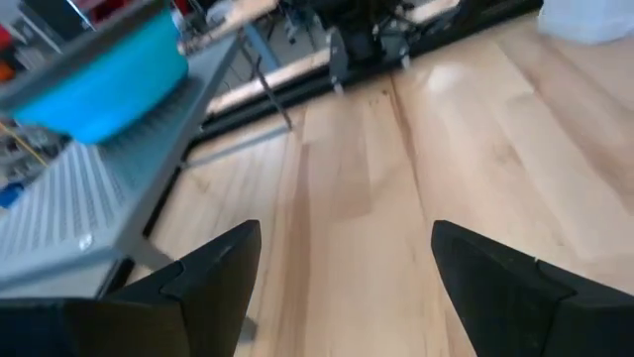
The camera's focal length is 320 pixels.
| the spot at (x=317, y=20) depth (cm) | 47.9 |
| the spot at (x=536, y=107) camera distance (cm) | 31.0 |
| distance camera to the spot at (x=500, y=203) (cm) | 26.0 |
| estimated depth of the spot at (x=519, y=219) (cm) | 24.5 |
